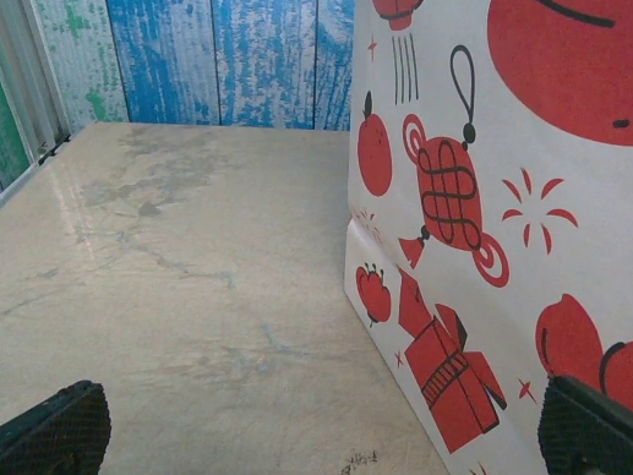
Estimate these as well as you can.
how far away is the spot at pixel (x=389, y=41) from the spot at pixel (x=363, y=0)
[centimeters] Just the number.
2.9
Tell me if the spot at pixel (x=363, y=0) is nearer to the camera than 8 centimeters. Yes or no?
no
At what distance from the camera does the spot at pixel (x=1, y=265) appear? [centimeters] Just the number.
29.9
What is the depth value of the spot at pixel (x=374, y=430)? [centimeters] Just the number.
21.6
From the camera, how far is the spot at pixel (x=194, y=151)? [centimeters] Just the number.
42.9
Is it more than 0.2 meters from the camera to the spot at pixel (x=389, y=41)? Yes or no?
no
